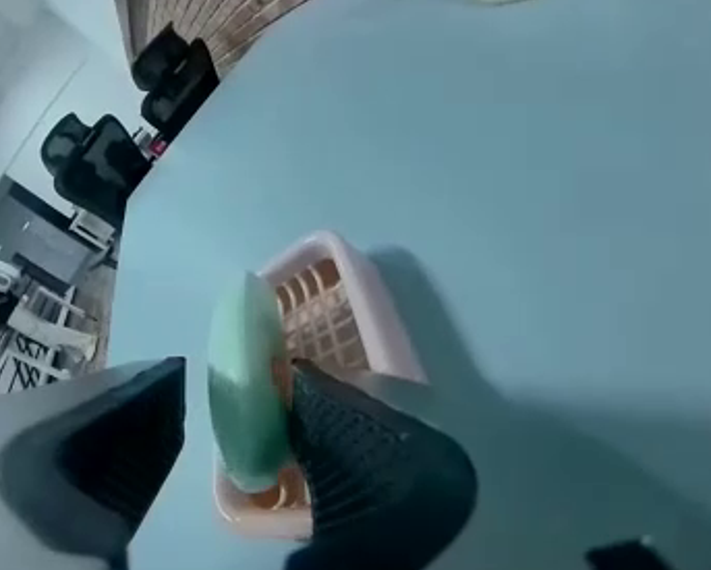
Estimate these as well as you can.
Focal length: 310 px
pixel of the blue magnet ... no blue magnet visible
soap visible ... yes
